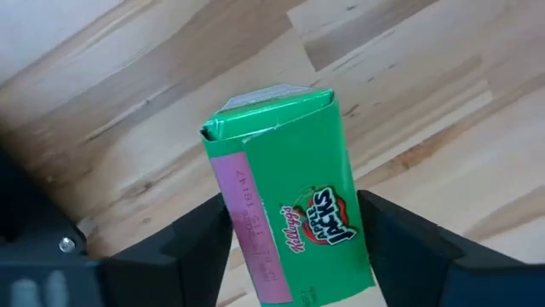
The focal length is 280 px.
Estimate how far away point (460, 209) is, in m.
0.243
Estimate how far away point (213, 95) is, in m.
0.191
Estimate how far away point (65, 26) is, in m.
0.168
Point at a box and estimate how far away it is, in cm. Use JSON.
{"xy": [273, 136], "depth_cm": 7.4}
